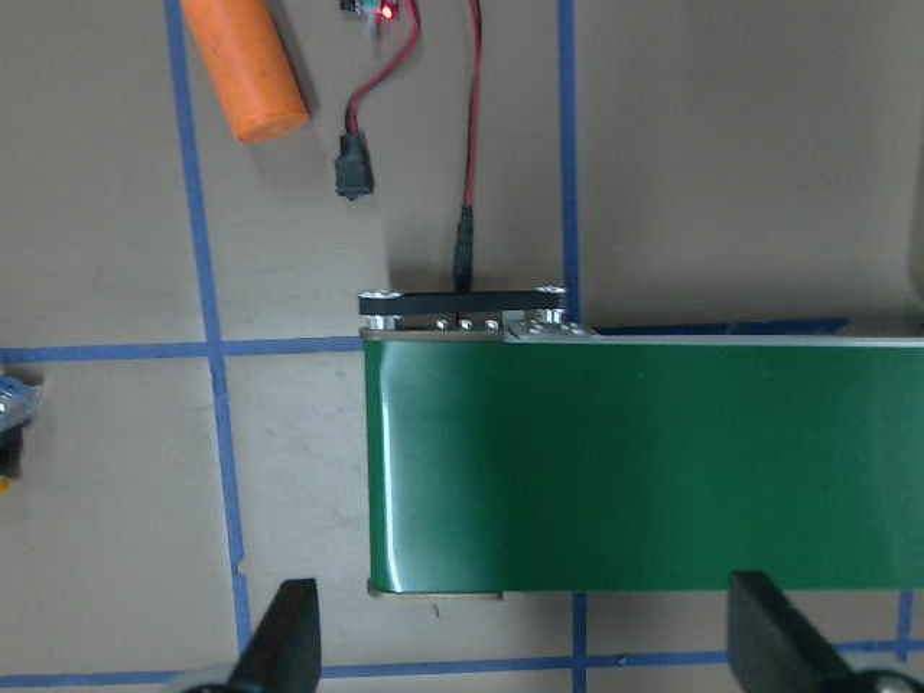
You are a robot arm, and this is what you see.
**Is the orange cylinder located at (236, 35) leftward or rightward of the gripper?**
left

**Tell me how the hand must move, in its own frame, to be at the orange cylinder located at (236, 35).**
left: 0.142 m, up: 0.207 m, forward: 0.236 m

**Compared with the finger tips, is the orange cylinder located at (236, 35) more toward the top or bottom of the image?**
top

